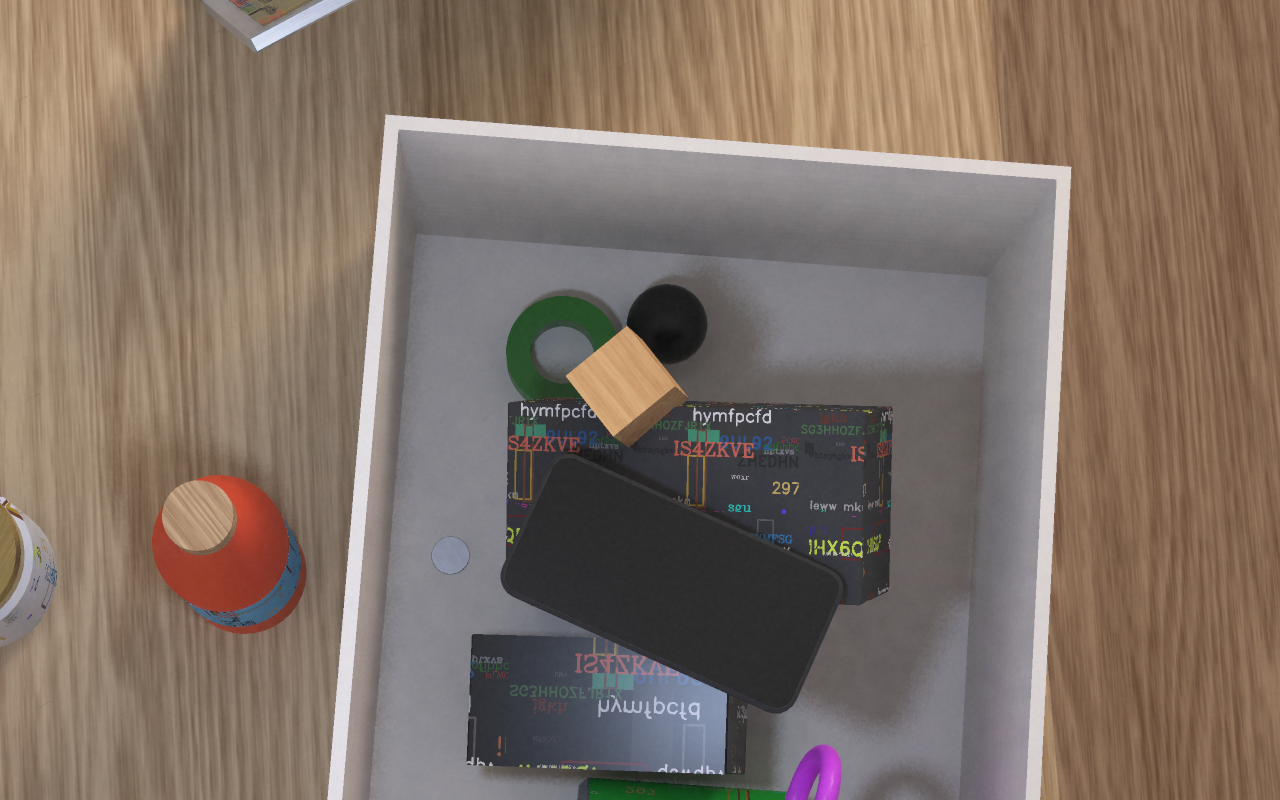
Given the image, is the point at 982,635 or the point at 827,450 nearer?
the point at 827,450

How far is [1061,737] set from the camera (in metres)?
2.40

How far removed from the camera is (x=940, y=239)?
5.044ft

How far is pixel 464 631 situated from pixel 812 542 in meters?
0.22

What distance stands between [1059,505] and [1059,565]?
1.80 inches

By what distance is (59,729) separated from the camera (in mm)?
1567

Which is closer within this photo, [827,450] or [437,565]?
[827,450]

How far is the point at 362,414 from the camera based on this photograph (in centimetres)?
137.5

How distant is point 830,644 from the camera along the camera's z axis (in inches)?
62.35

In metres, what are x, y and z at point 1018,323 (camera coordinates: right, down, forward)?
(0.176, -0.035, 1.488)

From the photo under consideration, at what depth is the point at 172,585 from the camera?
4.720ft

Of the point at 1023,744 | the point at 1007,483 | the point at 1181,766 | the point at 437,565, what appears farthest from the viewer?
the point at 1181,766

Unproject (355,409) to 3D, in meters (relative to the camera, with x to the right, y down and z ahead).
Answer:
(-0.142, 0.005, 1.597)

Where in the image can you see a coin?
[450,555]

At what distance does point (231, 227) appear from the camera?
5.281 feet

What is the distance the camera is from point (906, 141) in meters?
1.63

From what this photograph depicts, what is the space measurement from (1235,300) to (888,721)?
97.1 cm

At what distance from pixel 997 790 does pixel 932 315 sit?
275 mm

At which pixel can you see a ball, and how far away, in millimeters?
(669, 322), 1566 millimeters
